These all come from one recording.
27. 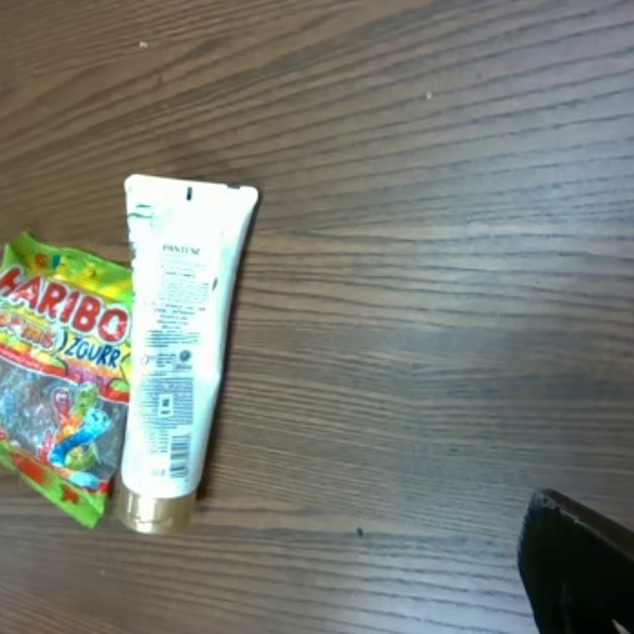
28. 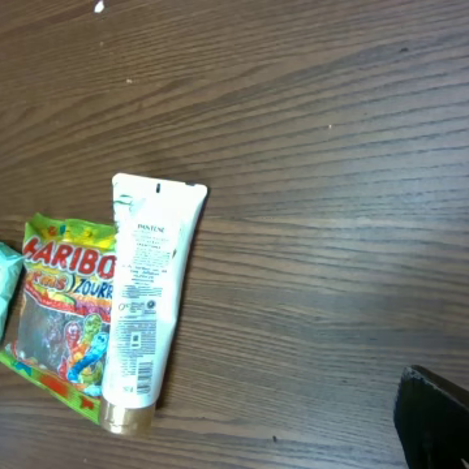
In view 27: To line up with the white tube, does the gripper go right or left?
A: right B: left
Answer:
B
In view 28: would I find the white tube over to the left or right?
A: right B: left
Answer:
B
